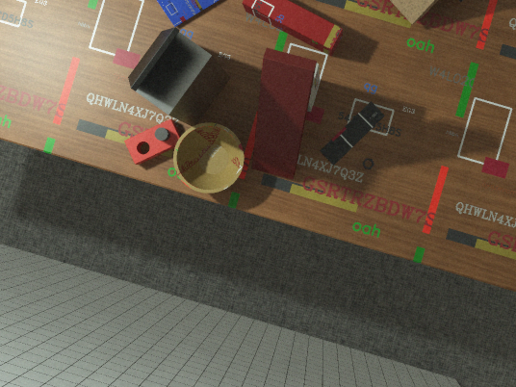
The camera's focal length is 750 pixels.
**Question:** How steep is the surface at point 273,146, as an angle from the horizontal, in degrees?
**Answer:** 57

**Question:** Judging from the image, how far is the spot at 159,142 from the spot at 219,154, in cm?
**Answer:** 7.3

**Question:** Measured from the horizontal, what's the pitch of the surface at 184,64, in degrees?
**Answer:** 0

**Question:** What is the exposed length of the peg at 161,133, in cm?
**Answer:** 1.5

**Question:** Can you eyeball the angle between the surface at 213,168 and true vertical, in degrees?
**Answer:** 88

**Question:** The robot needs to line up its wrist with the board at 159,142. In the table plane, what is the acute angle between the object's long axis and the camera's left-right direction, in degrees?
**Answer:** 25

